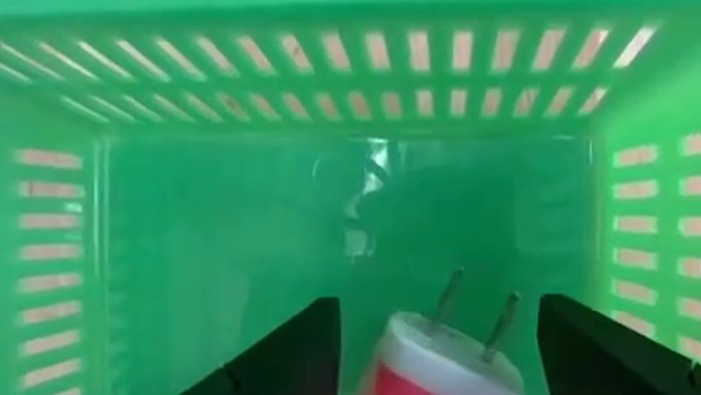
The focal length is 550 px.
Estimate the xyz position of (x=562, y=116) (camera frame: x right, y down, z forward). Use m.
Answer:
(0.047, -0.018, 0.120)

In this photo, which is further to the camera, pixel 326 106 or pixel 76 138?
pixel 76 138

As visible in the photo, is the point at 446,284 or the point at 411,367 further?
the point at 446,284

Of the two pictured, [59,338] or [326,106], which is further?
[59,338]

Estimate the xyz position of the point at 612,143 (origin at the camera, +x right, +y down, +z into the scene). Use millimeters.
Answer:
(63, -13, 127)

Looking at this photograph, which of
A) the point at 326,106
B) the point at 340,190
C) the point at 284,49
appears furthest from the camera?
the point at 340,190

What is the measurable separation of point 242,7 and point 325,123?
5.5cm

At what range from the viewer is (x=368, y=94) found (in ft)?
0.369

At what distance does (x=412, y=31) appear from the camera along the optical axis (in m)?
0.083

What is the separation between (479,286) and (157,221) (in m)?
0.086

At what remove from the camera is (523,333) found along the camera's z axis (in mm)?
134

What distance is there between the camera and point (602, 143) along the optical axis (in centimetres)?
12.9

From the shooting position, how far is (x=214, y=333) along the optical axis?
0.146 metres

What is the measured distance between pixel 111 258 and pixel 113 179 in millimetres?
21

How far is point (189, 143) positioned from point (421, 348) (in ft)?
0.273

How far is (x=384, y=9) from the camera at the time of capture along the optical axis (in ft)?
0.254

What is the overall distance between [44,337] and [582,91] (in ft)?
0.462

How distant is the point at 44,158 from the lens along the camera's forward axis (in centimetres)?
14.3

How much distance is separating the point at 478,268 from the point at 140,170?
9.2 centimetres

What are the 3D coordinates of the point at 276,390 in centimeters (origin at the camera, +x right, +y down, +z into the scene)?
(-0.9, 2.4, 6.9)

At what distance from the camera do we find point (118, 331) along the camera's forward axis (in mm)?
151

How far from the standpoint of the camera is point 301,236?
0.142m

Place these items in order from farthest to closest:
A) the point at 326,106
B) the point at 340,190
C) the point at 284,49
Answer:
1. the point at 340,190
2. the point at 326,106
3. the point at 284,49
